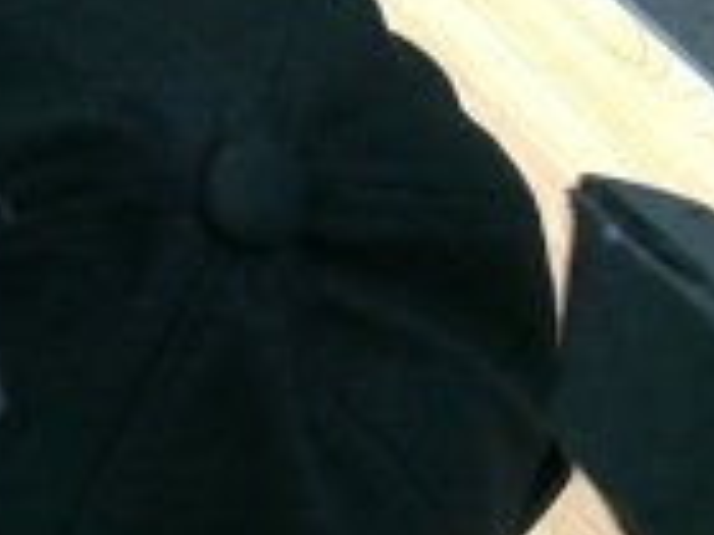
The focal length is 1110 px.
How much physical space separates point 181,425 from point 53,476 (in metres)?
0.020

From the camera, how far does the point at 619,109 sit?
52.7 cm

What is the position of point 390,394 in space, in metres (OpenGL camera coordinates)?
(0.005, -0.020, -0.185)

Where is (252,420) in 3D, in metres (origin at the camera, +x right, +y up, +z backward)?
(-0.016, -0.022, -0.161)

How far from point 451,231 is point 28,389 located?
0.073m

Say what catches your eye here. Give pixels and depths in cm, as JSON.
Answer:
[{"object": "cap", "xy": [201, 338], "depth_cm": 15.3}]

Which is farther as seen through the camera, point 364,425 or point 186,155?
point 364,425

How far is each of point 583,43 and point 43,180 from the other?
17.05 inches

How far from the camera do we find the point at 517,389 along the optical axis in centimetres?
20.8

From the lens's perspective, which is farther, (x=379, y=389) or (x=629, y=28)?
(x=629, y=28)

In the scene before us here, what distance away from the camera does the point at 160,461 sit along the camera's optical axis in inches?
6.19

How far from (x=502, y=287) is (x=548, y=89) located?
0.343 metres

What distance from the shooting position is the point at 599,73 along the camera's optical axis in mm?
537

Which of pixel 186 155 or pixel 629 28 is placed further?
pixel 629 28

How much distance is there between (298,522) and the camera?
169 millimetres

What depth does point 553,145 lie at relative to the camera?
508mm

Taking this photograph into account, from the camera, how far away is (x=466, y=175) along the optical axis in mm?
190

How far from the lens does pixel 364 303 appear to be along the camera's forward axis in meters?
0.180
